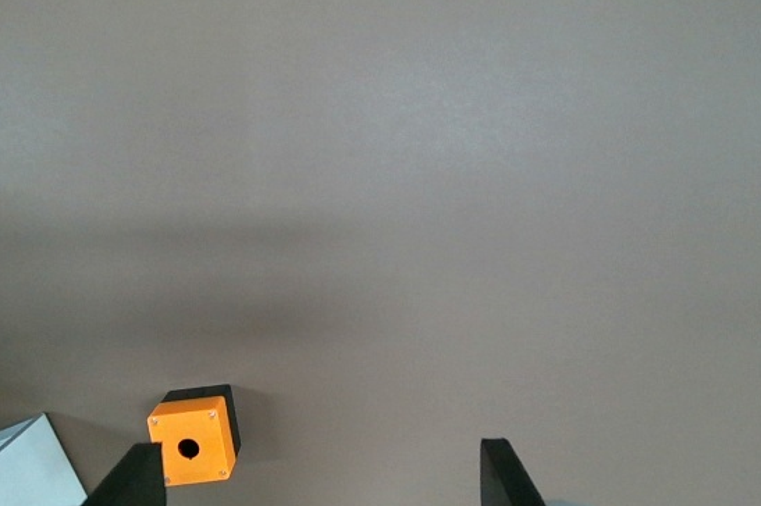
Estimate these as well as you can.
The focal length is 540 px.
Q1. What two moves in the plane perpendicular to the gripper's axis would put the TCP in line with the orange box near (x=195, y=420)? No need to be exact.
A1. The gripper should go 15 centimeters left and 15 centimeters down.

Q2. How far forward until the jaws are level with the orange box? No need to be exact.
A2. About 36 centimeters.

